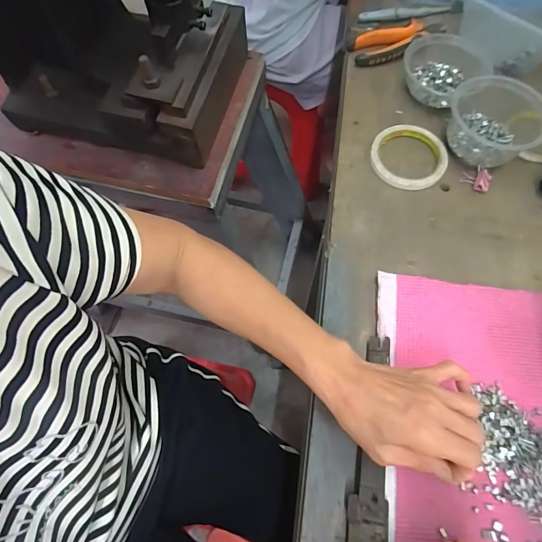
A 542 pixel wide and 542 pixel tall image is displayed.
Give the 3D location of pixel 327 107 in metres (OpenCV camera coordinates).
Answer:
(0.180, -0.521, 1.119)

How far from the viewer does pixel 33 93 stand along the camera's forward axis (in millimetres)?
495

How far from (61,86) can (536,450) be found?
2.271 ft

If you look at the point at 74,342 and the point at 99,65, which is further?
the point at 99,65

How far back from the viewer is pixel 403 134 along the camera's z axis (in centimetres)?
47.1

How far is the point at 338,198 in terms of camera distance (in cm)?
43.3

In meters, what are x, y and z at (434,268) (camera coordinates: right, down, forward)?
(0.190, -0.003, 0.405)

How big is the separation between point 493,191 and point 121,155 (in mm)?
505

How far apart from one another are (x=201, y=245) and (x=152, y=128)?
0.669 feet

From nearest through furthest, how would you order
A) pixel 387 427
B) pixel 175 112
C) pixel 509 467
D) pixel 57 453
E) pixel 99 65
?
pixel 57 453 → pixel 387 427 → pixel 509 467 → pixel 175 112 → pixel 99 65

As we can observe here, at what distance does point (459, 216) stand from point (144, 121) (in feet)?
1.342

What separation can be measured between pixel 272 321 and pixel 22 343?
181mm

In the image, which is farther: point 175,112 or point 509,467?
point 175,112

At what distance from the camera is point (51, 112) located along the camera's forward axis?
1.618 ft

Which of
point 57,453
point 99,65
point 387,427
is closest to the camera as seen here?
point 57,453

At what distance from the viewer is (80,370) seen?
0.249m

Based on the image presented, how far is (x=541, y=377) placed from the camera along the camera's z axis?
1.135 feet

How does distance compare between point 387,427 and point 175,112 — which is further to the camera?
point 175,112

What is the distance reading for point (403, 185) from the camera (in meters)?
0.440

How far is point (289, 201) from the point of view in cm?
96.7

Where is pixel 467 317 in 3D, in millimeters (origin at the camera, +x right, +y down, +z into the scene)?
(209, 50, 370)

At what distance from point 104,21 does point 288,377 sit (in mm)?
879

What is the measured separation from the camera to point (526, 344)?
359 millimetres
